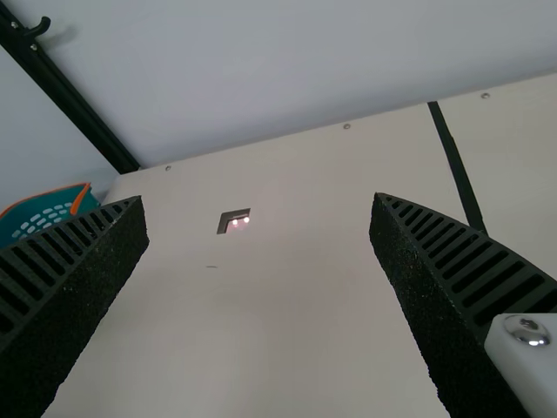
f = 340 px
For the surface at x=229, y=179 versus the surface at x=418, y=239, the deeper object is the surface at x=229, y=179.
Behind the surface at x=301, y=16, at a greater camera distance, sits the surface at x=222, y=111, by 17cm.
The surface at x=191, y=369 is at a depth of 48cm.
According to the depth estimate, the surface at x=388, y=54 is 65cm from the camera.
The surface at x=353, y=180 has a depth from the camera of 60cm.
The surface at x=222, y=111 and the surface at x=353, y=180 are 36cm apart.
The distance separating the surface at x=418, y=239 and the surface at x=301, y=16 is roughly 64cm.
